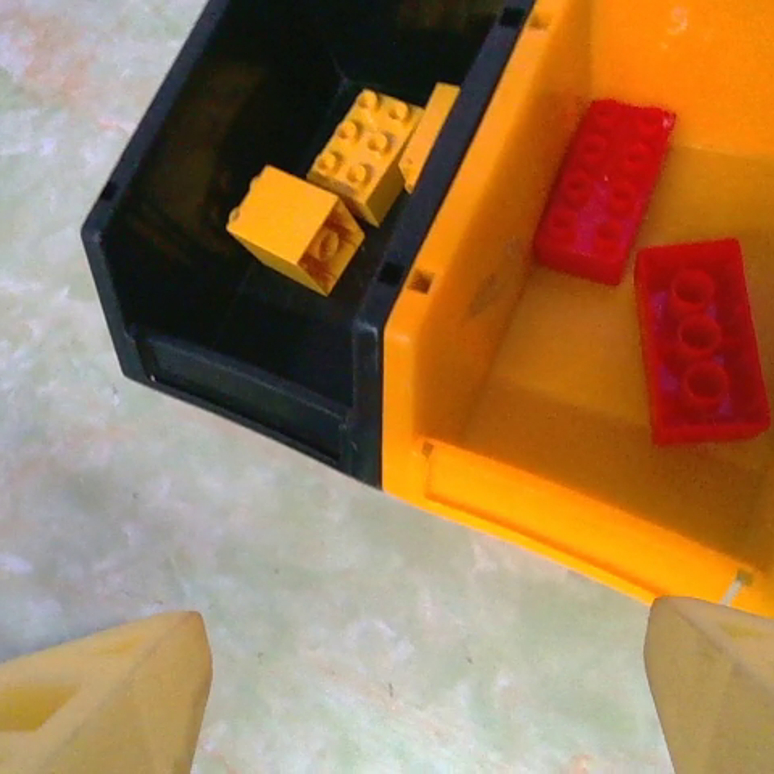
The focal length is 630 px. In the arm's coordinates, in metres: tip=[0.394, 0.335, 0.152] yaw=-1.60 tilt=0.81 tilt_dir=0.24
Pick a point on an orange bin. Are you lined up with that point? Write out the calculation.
Orange bin: pixel (539, 524)
Spot straight below the gripper: (531, 617)
Gap right in the image ≈ 0.009 m
Gap up in the image ≈ 0.026 m
Image right, in the arm's axes = (cos(yaw), sin(yaw)) = (cos(-1.60), sin(-1.60)) = (-0.029, -1.000)
Image up, in the arm's axes = (-sin(yaw), cos(yaw)) = (1.000, -0.029)
Move = gap right · image right + gap up · image up = 0.009 · (-0.029, -1.000) + 0.026 · (1.000, -0.029) = (0.026, -0.010) m
New position = tip + move = (0.394, 0.335) + (0.026, -0.010) = (0.420, 0.325) m
Distance to move = √(0.026² + (-0.010)²) = 0.028 m
Lined up (within 0.02 m)? 0.028 ≥ 0.02, so no
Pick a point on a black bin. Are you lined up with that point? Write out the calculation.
Black bin: pixel (233, 387)
Spot straight below the gripper: (531, 617)
Gap right in the image ≈ -0.094 m
Gap up in the image ≈ 0.080 m
Image right, in the arm's axes = (cos(yaw), sin(yaw)) = (cos(-1.60), sin(-1.60)) = (-0.029, -1.000)
Image up, in the arm's axes = (-sin(yaw), cos(yaw)) = (1.000, -0.029)
Move = gap right · image right + gap up · image up = -0.094 · (-0.029, -1.000) + 0.080 · (1.000, -0.029) = (0.083, 0.092) m
New position = tip + move = (0.394, 0.335) + (0.083, 0.092) = (0.477, 0.427) m
Distance to move = √(0.083² + 0.092²) = 0.124 m
Lined up (within 0.02 m)? 0.124 ≥ 0.02, so no
